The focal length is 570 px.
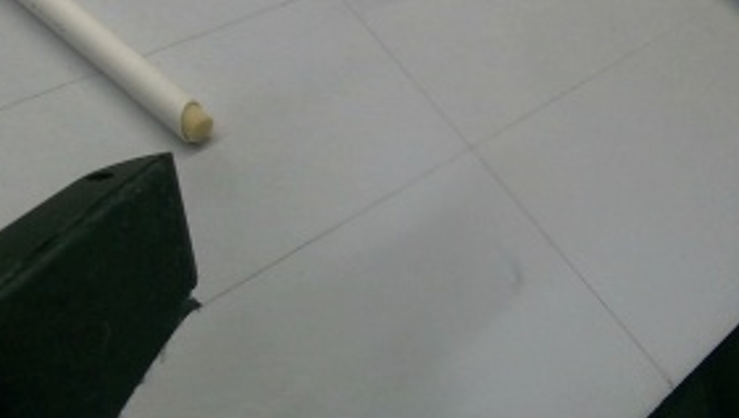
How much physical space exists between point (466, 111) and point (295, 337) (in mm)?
106

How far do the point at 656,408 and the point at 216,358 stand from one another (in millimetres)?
137

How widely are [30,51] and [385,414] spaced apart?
172 millimetres

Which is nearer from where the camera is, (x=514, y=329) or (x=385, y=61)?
(x=514, y=329)

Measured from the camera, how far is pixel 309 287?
0.591ft

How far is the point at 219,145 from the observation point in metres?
0.201

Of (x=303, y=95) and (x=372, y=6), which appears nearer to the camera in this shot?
(x=303, y=95)

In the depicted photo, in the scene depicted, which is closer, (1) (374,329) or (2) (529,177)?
(1) (374,329)

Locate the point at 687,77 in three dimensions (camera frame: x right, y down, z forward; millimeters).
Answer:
(141, -58, 240)

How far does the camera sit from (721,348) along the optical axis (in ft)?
0.601

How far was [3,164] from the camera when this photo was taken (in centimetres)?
19.1

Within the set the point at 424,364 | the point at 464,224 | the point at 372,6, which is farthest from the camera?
the point at 372,6

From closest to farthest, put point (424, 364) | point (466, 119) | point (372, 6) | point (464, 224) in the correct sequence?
point (424, 364) < point (464, 224) < point (466, 119) < point (372, 6)

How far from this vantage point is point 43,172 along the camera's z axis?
19.1 centimetres

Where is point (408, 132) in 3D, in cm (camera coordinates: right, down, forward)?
(1.5, -2.8, 21.1)

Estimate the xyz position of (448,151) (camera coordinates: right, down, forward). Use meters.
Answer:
(0.029, -0.021, 0.209)

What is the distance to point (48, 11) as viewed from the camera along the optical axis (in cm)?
21.4

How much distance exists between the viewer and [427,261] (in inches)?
7.39

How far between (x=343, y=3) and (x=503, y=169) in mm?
96

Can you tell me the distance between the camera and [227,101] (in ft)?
0.689

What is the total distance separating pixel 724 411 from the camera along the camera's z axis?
173 mm

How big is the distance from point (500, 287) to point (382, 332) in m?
0.042

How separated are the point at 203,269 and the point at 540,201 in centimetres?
11.7
